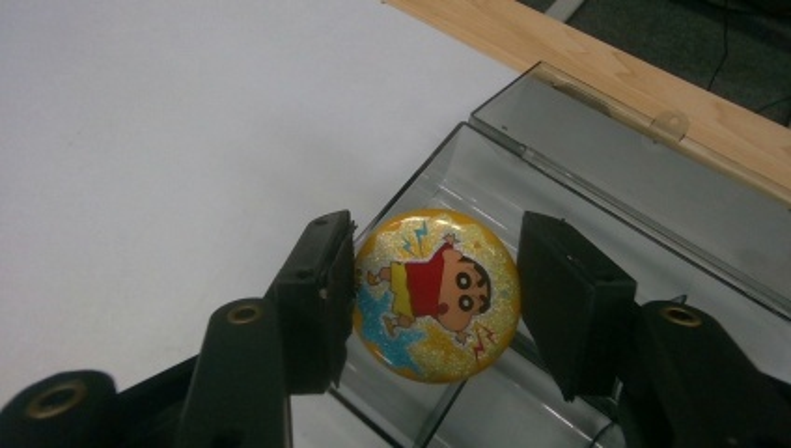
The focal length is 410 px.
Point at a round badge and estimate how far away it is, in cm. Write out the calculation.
Location: (437, 279)
Edges: (437, 210), (437, 381)
Size in pixels = 381 − 210 = 171 px
Actual size ≈ 3.7 cm
Depth = focal length × actual size / size in pixels = 410 × 3.7 / 171 = 8.9 cm
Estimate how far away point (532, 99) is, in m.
0.26
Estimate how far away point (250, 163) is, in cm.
21.8
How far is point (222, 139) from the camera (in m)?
0.22
